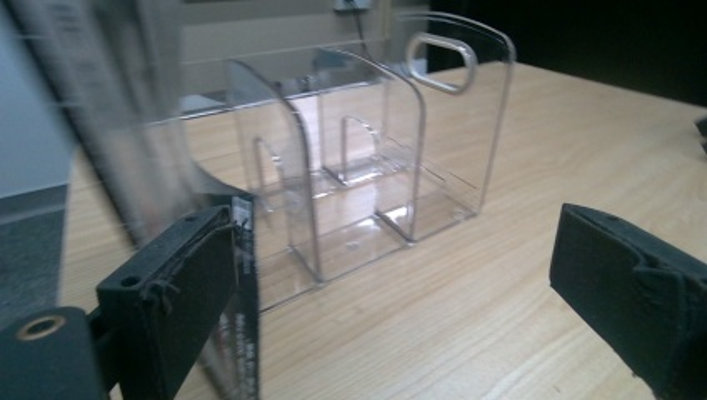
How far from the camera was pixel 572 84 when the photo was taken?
2.115 feet

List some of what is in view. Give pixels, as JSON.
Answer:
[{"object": "rack", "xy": [367, 167]}]

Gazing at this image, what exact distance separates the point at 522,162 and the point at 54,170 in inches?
64.26

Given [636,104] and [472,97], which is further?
[636,104]

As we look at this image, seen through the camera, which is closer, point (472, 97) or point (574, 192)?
point (472, 97)

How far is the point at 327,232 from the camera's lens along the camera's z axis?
0.298 m

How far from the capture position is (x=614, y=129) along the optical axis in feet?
1.558

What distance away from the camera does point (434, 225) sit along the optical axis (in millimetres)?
306

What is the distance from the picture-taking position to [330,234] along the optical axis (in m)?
0.297

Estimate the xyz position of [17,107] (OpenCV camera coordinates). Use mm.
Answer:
(-1137, -313, 1214)

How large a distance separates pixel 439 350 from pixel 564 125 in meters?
0.408

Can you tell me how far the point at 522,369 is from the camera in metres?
0.200

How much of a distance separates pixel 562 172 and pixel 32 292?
136.2 cm

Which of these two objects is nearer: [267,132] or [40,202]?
[267,132]

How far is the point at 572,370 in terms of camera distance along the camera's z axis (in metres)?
0.199

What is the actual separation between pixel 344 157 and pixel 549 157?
23.8cm

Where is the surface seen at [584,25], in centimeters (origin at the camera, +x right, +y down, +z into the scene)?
(78.9, -59.7, 122.8)

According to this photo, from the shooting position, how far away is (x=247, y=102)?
0.847 ft
